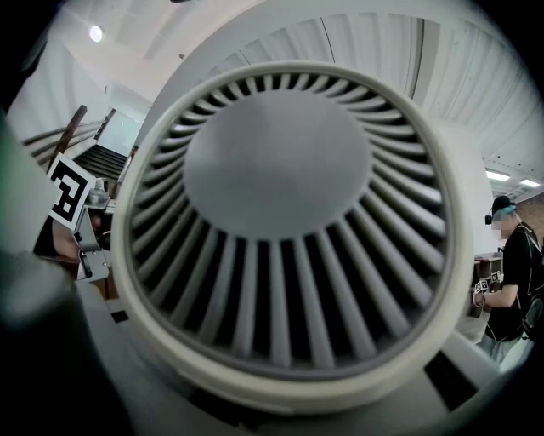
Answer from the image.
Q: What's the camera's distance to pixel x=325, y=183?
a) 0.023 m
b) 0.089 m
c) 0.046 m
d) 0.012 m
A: b)
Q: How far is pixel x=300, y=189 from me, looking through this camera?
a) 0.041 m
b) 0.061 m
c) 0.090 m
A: c)
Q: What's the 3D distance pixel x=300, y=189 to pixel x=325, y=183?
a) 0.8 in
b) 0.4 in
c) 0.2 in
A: a)
